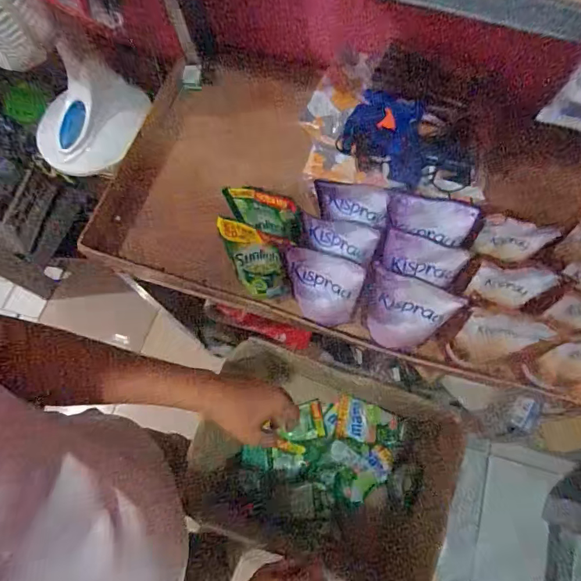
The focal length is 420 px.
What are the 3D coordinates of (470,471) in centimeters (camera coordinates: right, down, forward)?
(58.9, 58.9, 131.3)

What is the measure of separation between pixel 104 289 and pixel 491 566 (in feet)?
5.044

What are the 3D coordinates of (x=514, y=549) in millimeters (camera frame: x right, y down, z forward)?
(650, 745, 1156)

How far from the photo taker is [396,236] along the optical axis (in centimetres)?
49.5

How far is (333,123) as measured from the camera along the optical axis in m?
0.755

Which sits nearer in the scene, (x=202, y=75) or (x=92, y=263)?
(x=202, y=75)

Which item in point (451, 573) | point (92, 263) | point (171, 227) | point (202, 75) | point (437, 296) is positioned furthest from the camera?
point (92, 263)

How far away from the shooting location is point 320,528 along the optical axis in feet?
2.570

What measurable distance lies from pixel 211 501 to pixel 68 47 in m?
0.924

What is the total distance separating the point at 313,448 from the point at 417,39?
0.781 m

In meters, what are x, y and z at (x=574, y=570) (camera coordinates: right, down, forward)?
(0.780, 0.765, 1.084)

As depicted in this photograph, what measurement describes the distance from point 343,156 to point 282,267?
0.951 ft

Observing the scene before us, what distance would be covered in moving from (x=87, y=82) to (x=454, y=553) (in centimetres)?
157.9

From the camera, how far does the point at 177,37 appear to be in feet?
2.456

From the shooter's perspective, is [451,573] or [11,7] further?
[451,573]

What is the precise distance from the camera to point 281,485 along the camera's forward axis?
32.13 inches

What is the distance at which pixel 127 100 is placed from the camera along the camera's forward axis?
3.176 feet

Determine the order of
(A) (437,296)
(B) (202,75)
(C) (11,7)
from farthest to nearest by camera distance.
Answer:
(B) (202,75) > (C) (11,7) > (A) (437,296)

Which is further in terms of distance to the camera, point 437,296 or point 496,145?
point 496,145

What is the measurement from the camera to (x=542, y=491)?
3.894ft

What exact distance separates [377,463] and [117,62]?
0.975 meters

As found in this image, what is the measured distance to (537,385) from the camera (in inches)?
22.29

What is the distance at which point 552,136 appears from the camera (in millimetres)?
617
